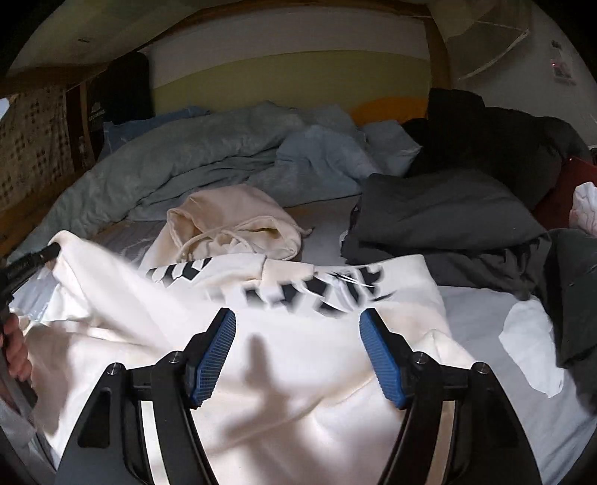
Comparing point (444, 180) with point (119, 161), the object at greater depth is point (119, 161).
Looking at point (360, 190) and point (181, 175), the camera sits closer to point (360, 190).
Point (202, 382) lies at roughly 7 centimetres from the camera.
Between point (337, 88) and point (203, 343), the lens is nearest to point (203, 343).
